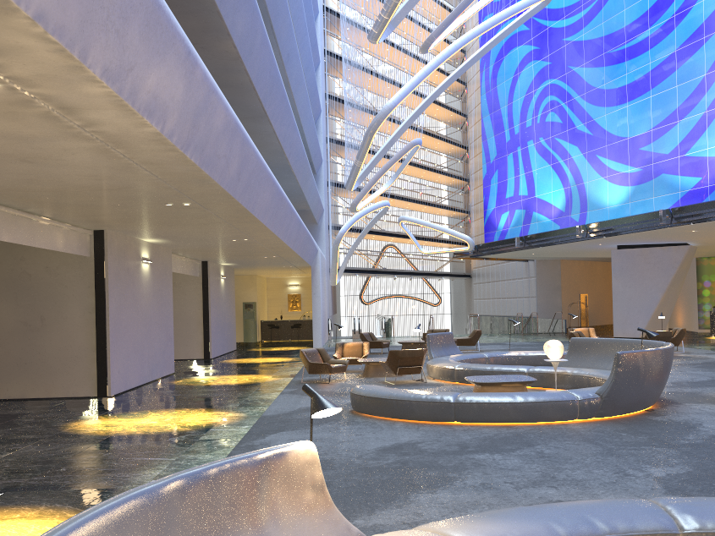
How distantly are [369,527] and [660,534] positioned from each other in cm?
226

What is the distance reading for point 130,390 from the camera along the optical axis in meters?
16.7

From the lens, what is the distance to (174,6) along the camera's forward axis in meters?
12.5

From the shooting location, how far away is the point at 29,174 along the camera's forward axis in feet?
30.5

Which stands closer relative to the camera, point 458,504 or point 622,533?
point 622,533

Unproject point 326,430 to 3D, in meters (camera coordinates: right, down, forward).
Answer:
(-0.44, 2.28, 10.42)

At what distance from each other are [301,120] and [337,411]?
24533 mm

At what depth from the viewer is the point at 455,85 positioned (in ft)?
200

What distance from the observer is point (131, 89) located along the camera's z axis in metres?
6.20

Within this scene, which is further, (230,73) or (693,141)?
(693,141)

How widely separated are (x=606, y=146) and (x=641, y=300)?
6895 mm

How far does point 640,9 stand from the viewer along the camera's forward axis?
95.1ft

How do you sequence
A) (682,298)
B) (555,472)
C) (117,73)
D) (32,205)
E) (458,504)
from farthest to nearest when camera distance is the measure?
(682,298), (32,205), (555,472), (458,504), (117,73)

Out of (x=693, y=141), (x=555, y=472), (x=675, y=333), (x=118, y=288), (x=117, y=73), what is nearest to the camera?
(x=117, y=73)

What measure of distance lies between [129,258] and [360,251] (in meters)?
30.4

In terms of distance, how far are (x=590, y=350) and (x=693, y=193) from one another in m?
14.4

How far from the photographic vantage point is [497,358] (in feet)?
62.7

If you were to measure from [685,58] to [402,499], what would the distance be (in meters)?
24.8

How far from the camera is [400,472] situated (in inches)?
303

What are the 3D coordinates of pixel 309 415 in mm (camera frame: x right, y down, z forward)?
(-772, 2365, 11938)

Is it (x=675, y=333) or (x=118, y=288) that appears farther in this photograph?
(x=675, y=333)

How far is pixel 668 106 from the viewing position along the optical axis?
2747 cm

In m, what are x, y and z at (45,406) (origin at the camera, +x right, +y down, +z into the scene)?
(-5.90, 2.62, 14.20)
